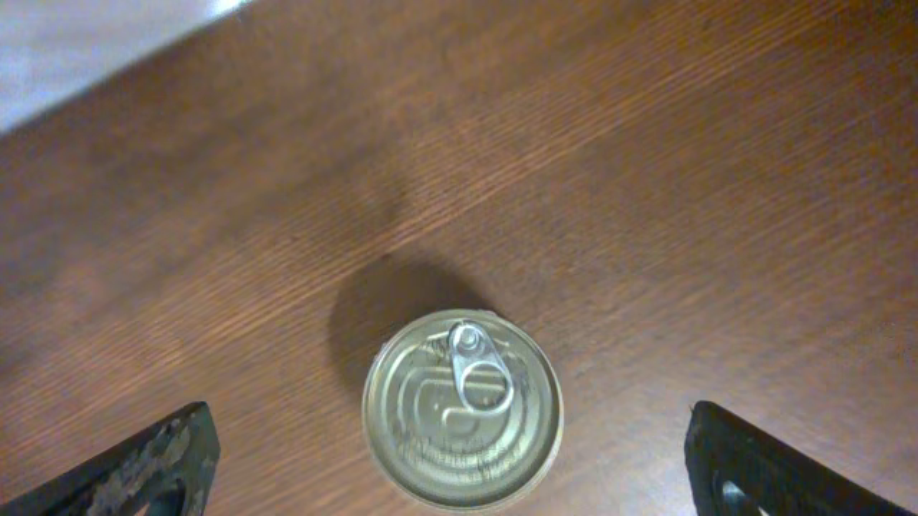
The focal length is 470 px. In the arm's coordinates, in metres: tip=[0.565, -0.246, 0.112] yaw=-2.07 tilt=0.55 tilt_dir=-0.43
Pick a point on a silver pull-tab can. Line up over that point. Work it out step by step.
Silver pull-tab can: at (464, 407)
Where the gripper would land: (464, 369)
Offset right in the picture ≈ -0.001 m
Offset up in the picture ≈ -0.015 m
Picture right, in the arm's axes = (cos(yaw), sin(yaw)) = (cos(-2.07), sin(-2.07)) = (-0.479, -0.878)
Picture up, in the arm's axes = (-sin(yaw), cos(yaw)) = (0.878, -0.479)
Move = offset right * picture right + offset up * picture up = -0.001 * (-0.479, -0.878) + (-0.015) * (0.878, -0.479) = (-0.013, 0.008) m
Target = tip + move = (0.565, -0.246) + (-0.013, 0.008) = (0.552, -0.238) m
Length of the move = sqrt((-0.013)^2 + 0.008^2) = 0.015 m
Lined up before moving (within 0.02 m)? 0.015 < 0.02, so yes
